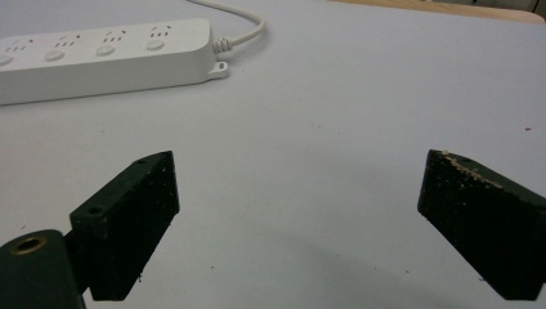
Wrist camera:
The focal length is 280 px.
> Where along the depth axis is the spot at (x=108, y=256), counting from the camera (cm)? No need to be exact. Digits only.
6
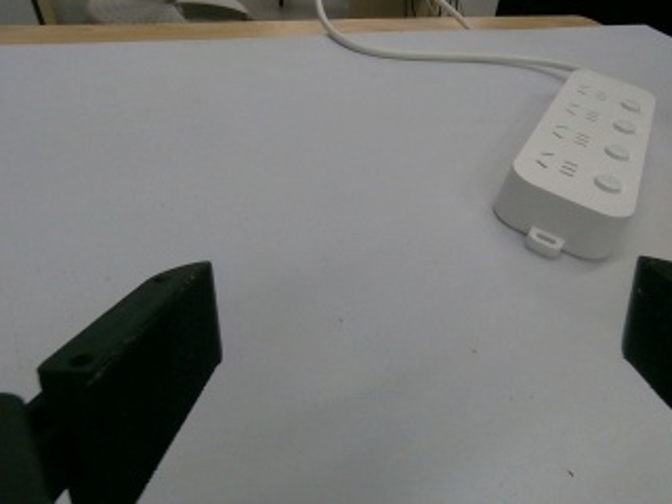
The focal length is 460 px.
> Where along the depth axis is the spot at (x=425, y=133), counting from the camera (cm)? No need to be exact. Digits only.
31
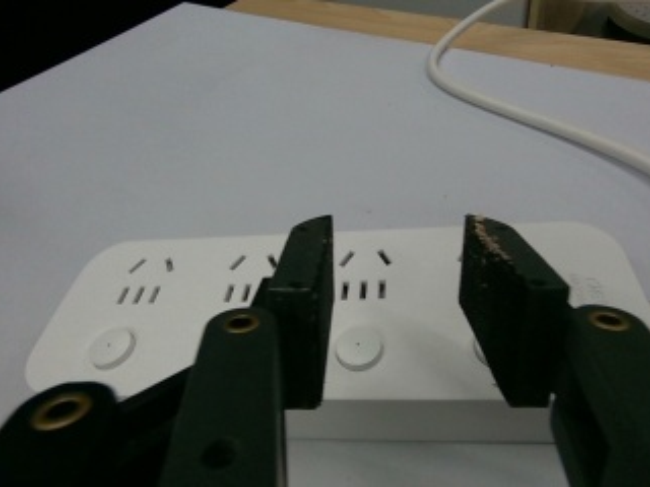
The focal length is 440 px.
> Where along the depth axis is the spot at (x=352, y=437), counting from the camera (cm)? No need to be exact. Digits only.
14
